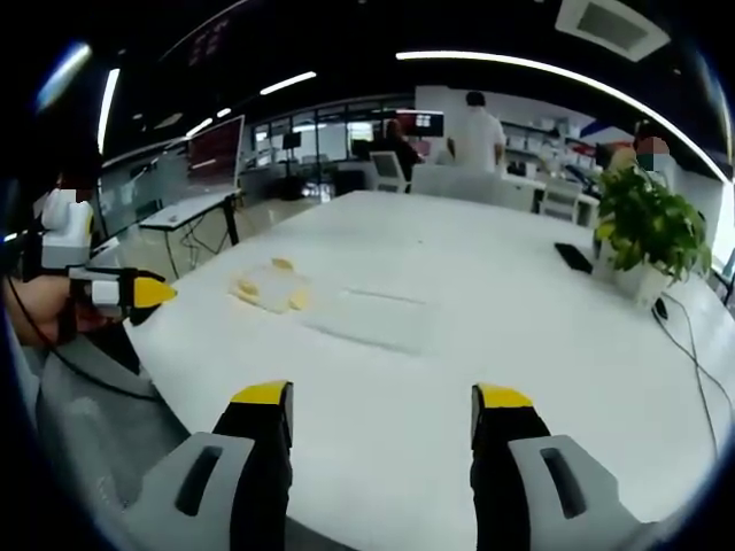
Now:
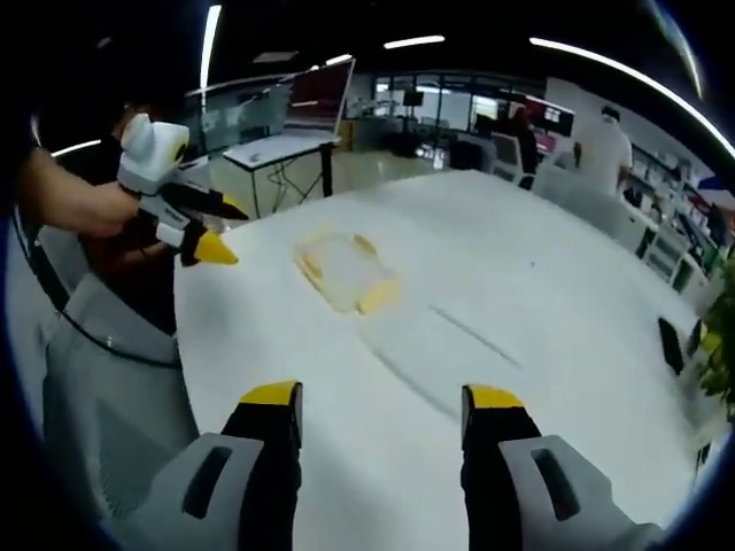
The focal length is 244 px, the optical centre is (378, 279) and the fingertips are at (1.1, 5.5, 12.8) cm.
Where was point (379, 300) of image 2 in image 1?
[308, 297]
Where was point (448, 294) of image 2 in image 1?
[361, 279]
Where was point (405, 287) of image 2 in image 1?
[326, 283]
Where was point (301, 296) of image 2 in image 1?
[243, 313]
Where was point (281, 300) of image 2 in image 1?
[229, 319]
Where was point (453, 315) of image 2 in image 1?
[370, 291]
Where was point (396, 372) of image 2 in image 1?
[341, 336]
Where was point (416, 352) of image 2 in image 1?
[351, 321]
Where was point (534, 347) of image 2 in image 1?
[446, 293]
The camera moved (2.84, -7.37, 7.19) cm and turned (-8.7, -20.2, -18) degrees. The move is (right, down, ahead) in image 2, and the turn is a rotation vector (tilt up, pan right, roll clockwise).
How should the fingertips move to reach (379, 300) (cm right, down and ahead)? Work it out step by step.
Match in image 1: (308, 297)
Lens distortion: small
Without the rotation = (308, 297) rotated by (8.7, 20.2, 18) degrees = (398, 252)
Disparity in y = 252 - 300 = -48 px
Pixels from centre = 252 - 279 = -27 px
Depth = (focal length × move down - pixels from centre × move ahead) / disparity = (244 × (-7.37) - (-27) × 7.19) / (-48) = (-1798.28 - (-194.13)) / (-48) = -1604.15 / (-48) = 33.4 cm
Right of the camera = (x - centre x) × depth / focal length = (379 - 378) × 33.4 / 244 = 0.1 cm
Down from the camera = (y - centre y) × depth / focal length = (300 - 279) × 33.4 / 244 = 2.9 cm
From the fingertips = (right, down, depth) - fingertips = (0.1, 2.9, 33.4) - (1.1, 5.5, 12.8) = (-1.0, -2.6, 20.6) cm
Between the fingers? no
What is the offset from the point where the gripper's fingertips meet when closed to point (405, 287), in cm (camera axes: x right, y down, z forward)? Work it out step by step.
Match in image 1: (326, 283)
Lens distortion: small
Without the rotation = (326, 283) rotated by (8.7, 20.2, 18) degrees = (419, 243)
Disparity in y = 243 - 287 = -44 px
Pixels from centre = 243 - 279 = -36 px
Depth = (focal length × move down - pixels from centre × move ahead) / disparity = (244 × (-7.37) - (-36) × 7.19) / (-44) = (-1798.28 - (-258.84)) / (-44) = -1539.44 / (-44) = 35.0 cm
Right of the camera = (x - centre x) × depth / focal length = (405 - 378) × 35.0 / 244 = 3.9 cm
Down from the camera = (y - centre y) × depth / focal length = (287 - 279) × 35.0 / 244 = 1.1 cm
From the fingertips = (right, down, depth) - fingertips = (3.9, 1.1, 35.0) - (1.1, 5.5, 12.8) = (2.8, -4.4, 22.2) cm
Between the fingers? no
